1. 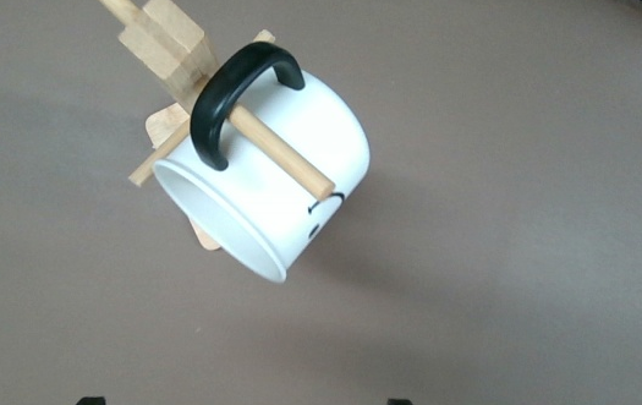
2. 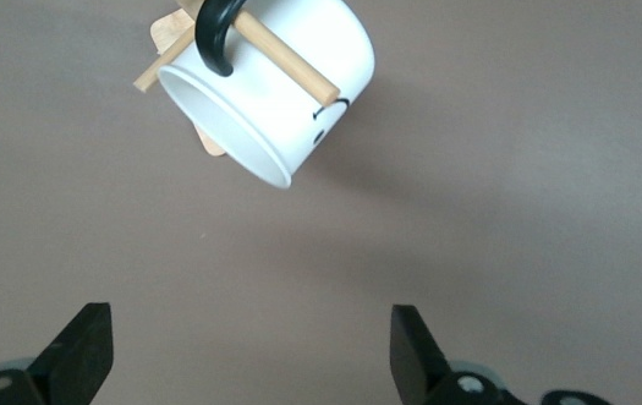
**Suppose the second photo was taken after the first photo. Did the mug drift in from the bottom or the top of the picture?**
The bottom.

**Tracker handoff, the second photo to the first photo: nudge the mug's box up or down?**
Down.

